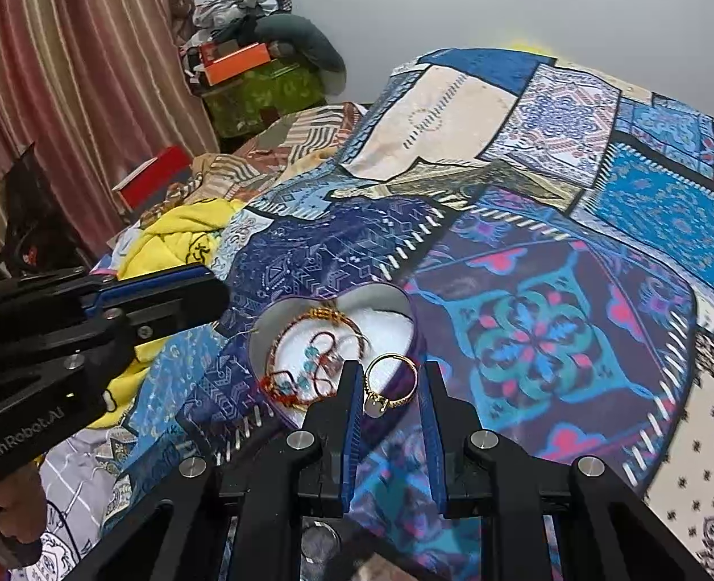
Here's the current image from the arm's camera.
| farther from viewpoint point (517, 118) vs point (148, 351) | point (517, 118) |
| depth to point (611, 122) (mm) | 391 |
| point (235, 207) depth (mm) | 496 |
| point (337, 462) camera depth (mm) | 72 |
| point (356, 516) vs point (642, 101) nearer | point (356, 516) |
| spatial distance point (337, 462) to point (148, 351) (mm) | 414 |
